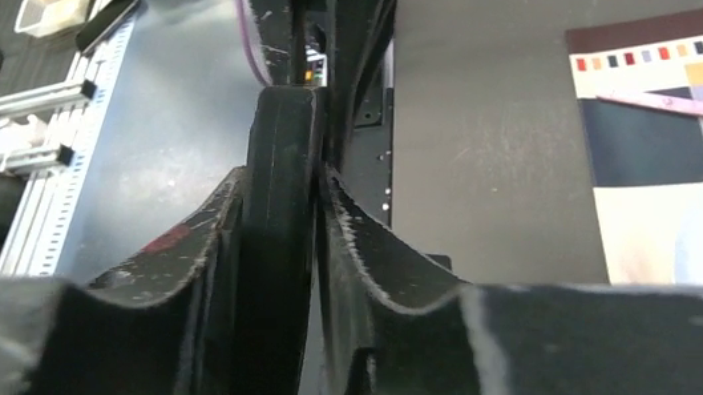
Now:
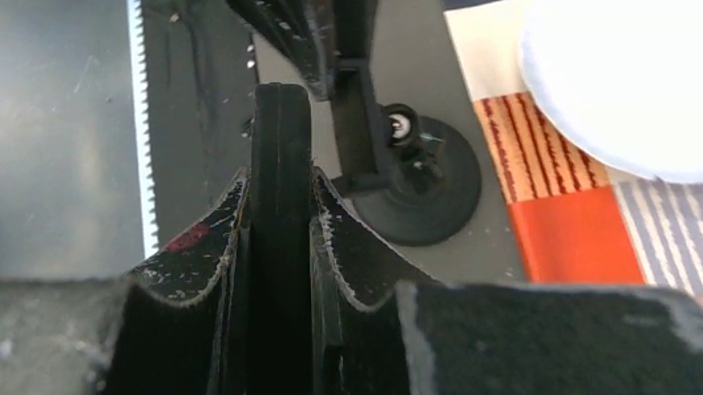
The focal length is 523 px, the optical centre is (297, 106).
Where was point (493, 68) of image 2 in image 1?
[644, 262]
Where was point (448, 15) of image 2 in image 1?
[598, 192]
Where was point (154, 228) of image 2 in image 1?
hidden
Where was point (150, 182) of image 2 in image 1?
hidden
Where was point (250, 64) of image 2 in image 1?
[385, 207]
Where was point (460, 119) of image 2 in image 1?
hidden
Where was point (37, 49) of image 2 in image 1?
[212, 159]
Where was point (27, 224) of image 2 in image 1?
hidden
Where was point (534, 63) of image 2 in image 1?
[692, 271]
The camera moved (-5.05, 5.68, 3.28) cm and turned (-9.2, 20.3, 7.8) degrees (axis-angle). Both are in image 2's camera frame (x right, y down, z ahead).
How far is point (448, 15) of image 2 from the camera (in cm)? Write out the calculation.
In image 1: (598, 192)
Lens distortion: small
Corrected for the turn = (598, 192) rotated by (9.2, -20.3, -7.8) degrees = (387, 77)
Parallax in y = 77 - 15 = 62 px
Pixels from centre = 77 - 106 = -29 px
Depth = (focal length · move down - pixels from centre · move ahead) / parallax = (523 · 5.68 - (-29) · 3.28) / 62 = (2970.64 - (-95.12)) / 62 = 3065.76 / 62 = 49.4 cm
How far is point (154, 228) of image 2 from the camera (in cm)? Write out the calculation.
In image 1: hidden, so can't triangulate
Estimated depth ≈ 48.0 cm
